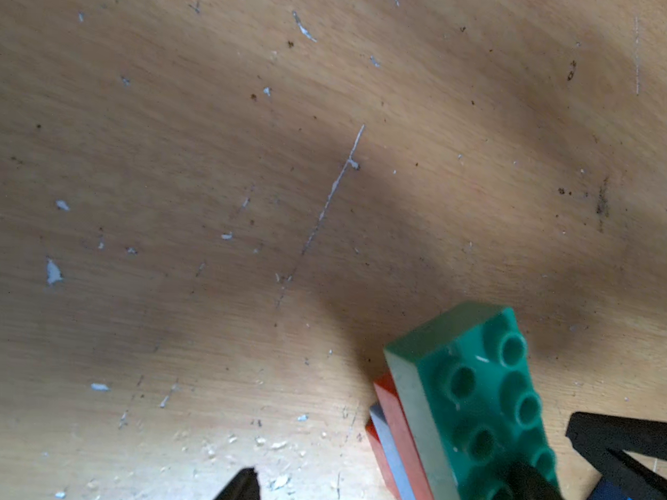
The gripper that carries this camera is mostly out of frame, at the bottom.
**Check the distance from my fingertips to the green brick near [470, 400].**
about 3.4 centimetres

